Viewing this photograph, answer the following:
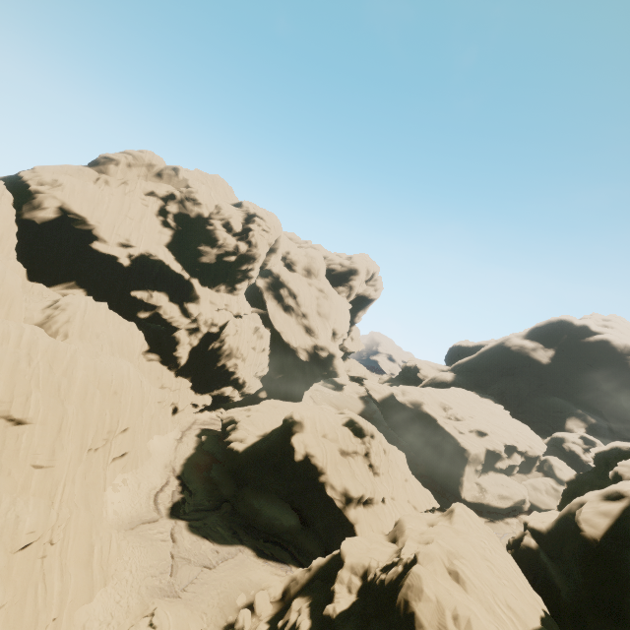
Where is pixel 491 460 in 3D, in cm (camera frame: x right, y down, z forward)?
(3157, 2594, 5628)

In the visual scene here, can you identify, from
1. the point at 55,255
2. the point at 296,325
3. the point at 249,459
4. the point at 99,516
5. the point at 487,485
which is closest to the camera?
the point at 99,516

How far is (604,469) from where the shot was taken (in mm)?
35094

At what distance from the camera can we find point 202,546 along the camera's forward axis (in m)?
27.0

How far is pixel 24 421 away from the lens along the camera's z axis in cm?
2078

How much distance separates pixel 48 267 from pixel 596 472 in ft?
247

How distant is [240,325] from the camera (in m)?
55.0

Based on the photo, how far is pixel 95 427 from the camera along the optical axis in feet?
86.3

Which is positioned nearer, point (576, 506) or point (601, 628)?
point (601, 628)

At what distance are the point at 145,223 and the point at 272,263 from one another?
24314 millimetres

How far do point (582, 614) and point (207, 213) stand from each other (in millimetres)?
64547

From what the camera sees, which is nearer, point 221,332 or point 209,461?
point 209,461

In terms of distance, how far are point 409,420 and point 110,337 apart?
5792 centimetres

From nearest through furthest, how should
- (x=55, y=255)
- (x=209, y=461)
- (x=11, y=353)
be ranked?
(x=11, y=353), (x=209, y=461), (x=55, y=255)

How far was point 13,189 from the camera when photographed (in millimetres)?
43688

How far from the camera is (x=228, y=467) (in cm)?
3553

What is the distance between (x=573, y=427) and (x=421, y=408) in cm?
3388

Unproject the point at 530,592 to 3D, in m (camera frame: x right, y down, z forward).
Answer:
(13.03, 16.78, 19.08)

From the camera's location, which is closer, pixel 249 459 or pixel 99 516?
pixel 99 516

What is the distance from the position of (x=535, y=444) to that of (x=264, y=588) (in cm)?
5952

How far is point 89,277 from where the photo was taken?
46625 mm

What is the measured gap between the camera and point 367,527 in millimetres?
30719

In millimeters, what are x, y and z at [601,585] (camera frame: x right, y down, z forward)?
(17493, 16473, 19203)
